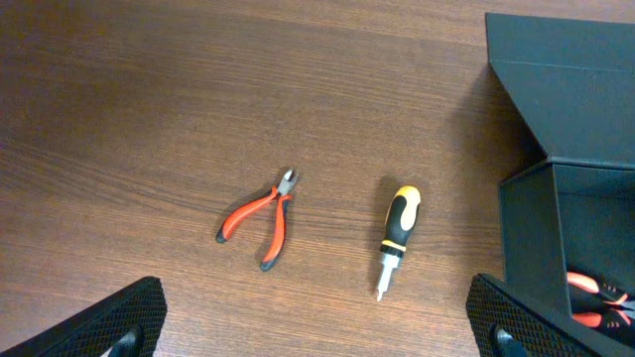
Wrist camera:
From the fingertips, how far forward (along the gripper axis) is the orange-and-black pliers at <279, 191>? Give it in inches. 9.3 in
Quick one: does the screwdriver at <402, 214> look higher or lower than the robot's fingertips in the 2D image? Higher
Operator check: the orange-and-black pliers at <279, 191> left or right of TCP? Left
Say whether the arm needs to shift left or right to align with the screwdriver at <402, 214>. Right
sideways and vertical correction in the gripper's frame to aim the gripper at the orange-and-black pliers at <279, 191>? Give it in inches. 1.6 in left / 3.7 in down
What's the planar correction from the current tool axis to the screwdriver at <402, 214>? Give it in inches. 3.4 in right / 4.0 in down
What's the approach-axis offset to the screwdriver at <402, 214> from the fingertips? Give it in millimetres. 204 mm
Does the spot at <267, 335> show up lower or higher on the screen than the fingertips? Lower
